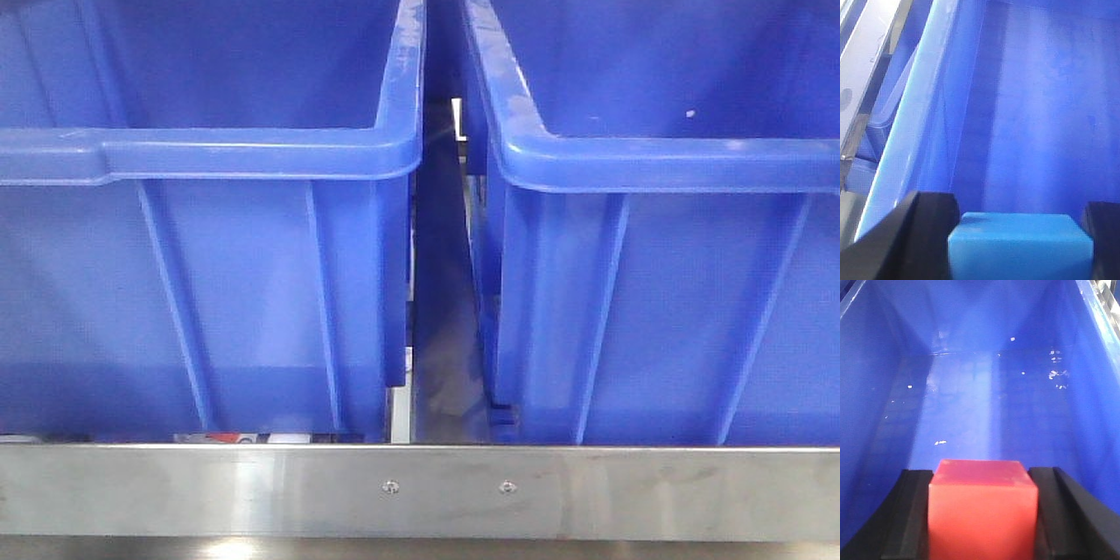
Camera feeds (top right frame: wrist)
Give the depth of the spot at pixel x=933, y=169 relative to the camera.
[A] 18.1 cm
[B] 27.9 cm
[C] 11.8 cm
[B] 27.9 cm
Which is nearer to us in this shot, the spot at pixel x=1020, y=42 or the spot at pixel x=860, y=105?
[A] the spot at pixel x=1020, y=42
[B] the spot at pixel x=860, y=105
[B] the spot at pixel x=860, y=105
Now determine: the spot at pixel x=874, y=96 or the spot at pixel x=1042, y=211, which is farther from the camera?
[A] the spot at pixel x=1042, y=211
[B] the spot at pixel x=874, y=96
[B] the spot at pixel x=874, y=96
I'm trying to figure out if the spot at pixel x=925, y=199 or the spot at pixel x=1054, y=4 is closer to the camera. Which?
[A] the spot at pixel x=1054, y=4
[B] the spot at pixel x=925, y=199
[B] the spot at pixel x=925, y=199
